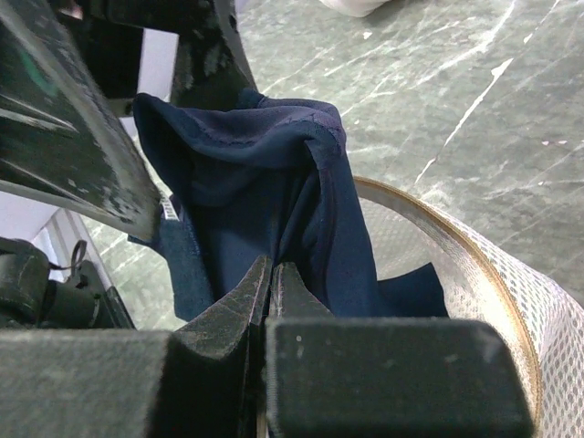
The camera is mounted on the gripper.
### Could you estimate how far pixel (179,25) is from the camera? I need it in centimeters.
19.0 cm.

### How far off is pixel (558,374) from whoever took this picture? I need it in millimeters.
208 mm.

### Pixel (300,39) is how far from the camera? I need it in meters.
0.542 m.

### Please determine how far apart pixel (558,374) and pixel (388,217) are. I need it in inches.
6.5 in.

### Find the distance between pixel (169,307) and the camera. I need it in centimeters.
42.5 cm.

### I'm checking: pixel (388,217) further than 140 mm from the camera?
Yep.

